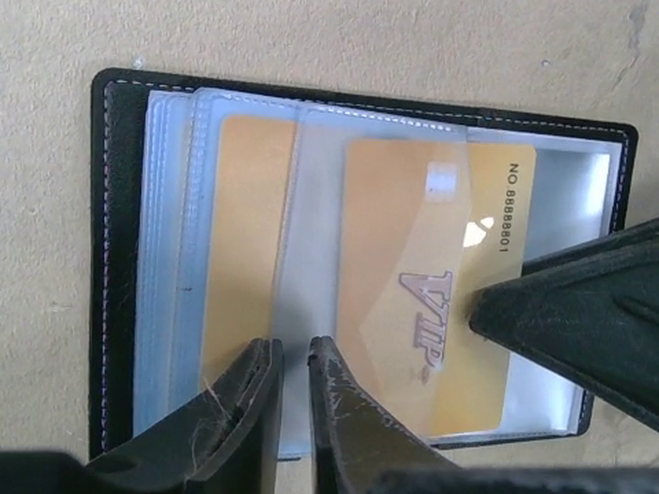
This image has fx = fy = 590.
Relative to the camera, the point at (14, 22) sits at a depth of 131 mm.
The picture puts the point at (291, 209) at a depth of 147 mm.
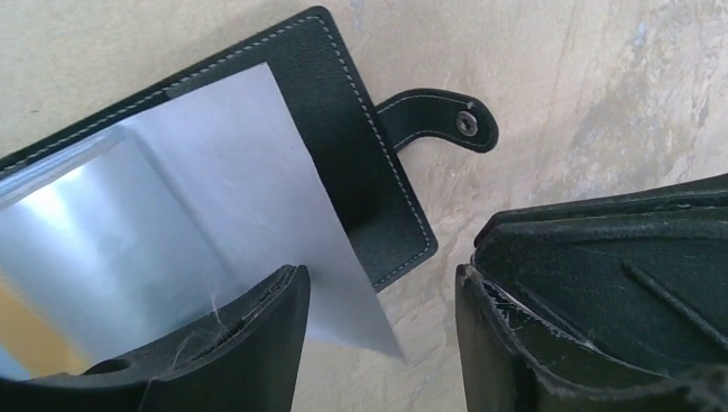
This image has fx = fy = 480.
Relative to the camera, the point at (283, 200) sits at a depth of 134 mm.
The picture puts the point at (486, 218) at a depth of 234 mm.
